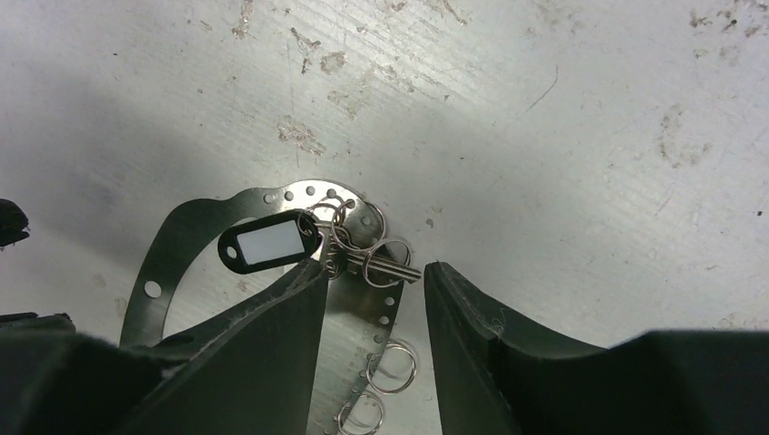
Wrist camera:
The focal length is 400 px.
- In this picture, the black key tag at (276, 240) is left of the gripper or right?
- Left.
- Robot self-check: advance 3.2 centimetres in gripper direction; still short of the black key tag at (276, 240)?
- No.
